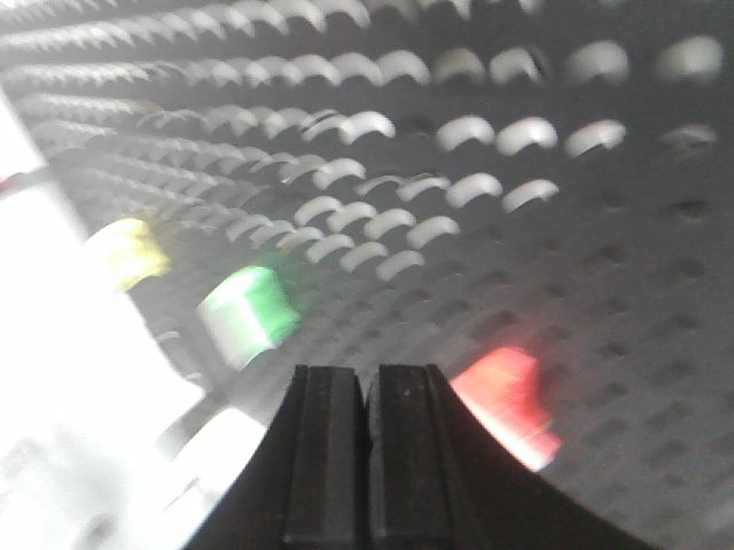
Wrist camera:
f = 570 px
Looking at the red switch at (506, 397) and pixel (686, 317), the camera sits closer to pixel (686, 317).
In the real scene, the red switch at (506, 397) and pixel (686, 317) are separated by 6.6cm, point to point.
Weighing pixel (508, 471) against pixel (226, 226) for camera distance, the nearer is pixel (508, 471).
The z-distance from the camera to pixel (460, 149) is 15.6cm.
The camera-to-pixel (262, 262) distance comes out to 26.2cm.
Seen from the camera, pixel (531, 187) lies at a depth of 14.9cm.
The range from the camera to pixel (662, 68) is 11.6cm.
